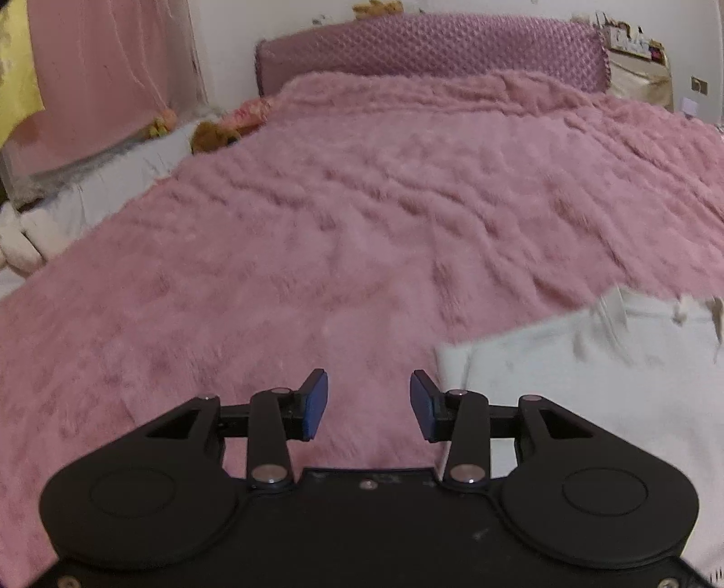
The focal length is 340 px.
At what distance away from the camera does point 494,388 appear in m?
0.232

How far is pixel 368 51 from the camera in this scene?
134.2cm

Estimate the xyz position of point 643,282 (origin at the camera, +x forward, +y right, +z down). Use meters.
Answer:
(0.303, 0.322, -0.019)

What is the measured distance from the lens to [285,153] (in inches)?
31.01

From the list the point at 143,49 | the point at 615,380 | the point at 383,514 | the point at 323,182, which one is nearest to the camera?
the point at 383,514

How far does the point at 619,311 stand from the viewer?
27.0 centimetres

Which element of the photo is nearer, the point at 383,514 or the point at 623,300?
the point at 383,514

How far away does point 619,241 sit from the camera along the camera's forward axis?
36.3 cm

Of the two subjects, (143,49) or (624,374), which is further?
(143,49)

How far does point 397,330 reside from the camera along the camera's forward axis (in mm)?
313

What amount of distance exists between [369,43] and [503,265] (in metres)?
1.553

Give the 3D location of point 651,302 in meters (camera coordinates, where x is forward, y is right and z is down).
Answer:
(0.267, 0.299, 0.004)

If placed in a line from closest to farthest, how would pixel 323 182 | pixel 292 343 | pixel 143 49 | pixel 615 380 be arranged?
pixel 615 380, pixel 292 343, pixel 323 182, pixel 143 49

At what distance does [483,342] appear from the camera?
26.9cm

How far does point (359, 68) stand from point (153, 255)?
140.3 cm

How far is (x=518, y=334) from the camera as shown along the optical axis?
0.269 meters

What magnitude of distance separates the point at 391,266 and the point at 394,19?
1588 mm

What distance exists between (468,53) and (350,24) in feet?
2.043

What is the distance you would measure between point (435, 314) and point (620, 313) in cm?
19.0

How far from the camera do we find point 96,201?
0.855 m

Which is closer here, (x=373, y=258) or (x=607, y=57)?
(x=373, y=258)

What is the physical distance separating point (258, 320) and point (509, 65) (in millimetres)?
1567

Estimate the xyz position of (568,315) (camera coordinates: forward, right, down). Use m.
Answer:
(0.276, 0.185, 0.015)
